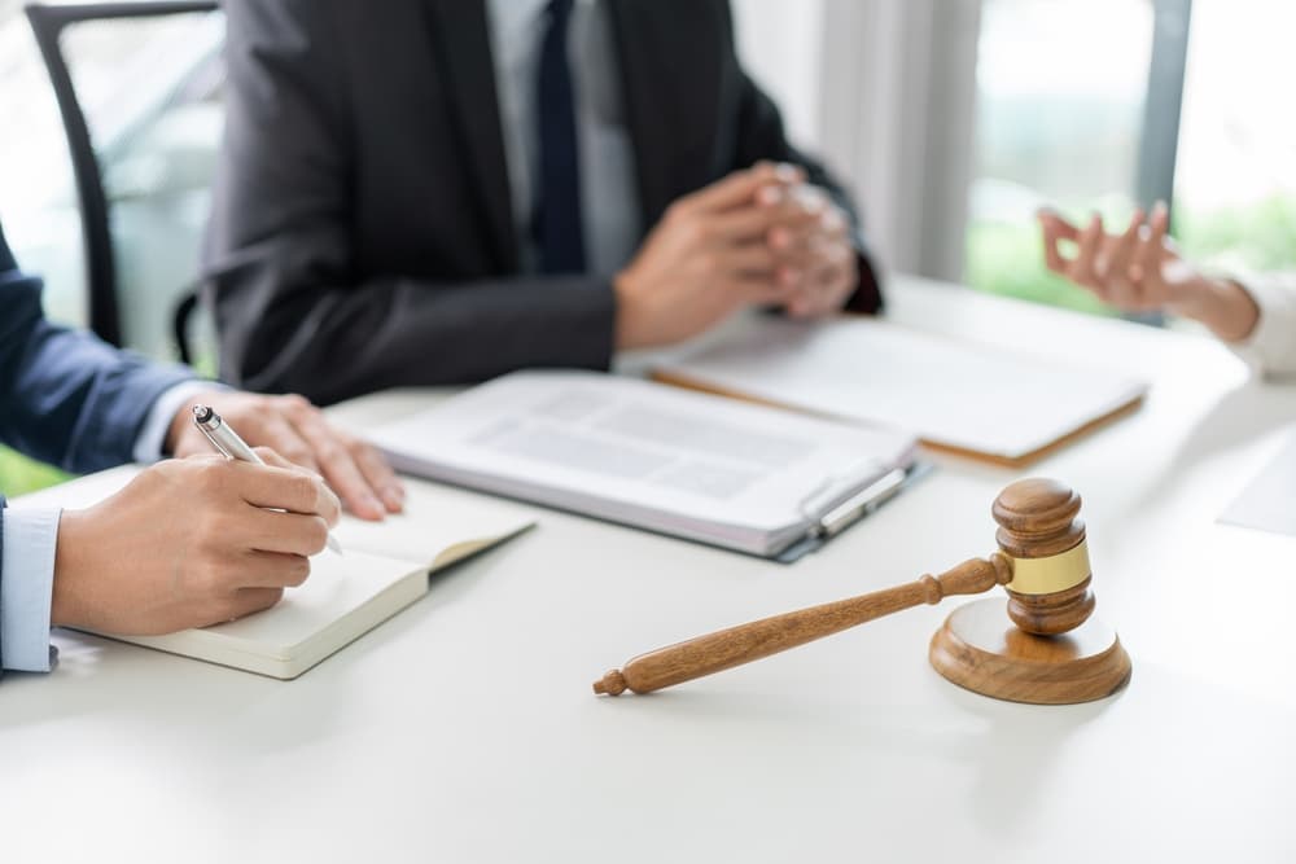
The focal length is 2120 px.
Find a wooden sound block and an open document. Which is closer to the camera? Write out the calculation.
Wooden sound block: pixel (1028, 658), depth: about 94.1 cm
Open document: pixel (653, 457), depth: about 118.9 cm
Comparison: 94.1 < 118.9
Closer: wooden sound block
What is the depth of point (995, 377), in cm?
136.7
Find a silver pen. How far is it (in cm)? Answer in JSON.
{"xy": [233, 446], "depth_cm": 97.5}
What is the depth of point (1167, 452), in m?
1.253
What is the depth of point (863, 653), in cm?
98.4
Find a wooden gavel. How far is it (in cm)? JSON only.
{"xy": [971, 631], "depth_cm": 96.7}
